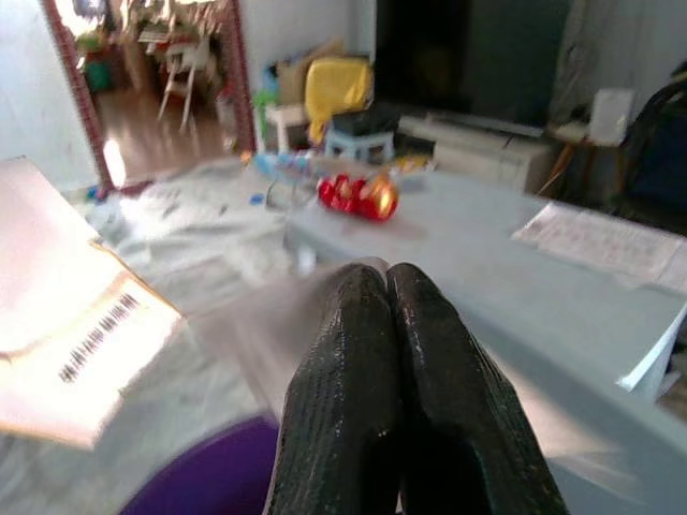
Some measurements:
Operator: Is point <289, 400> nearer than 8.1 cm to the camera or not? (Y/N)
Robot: Y
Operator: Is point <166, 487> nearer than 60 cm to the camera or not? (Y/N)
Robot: Y
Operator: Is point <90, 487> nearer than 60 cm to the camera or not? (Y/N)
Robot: N
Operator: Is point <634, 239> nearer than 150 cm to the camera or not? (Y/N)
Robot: Y
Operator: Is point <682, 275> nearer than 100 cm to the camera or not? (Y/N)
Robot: Y
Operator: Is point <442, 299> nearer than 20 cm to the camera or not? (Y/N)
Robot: Y
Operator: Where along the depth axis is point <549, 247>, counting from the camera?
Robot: Roughly 84.9 cm.
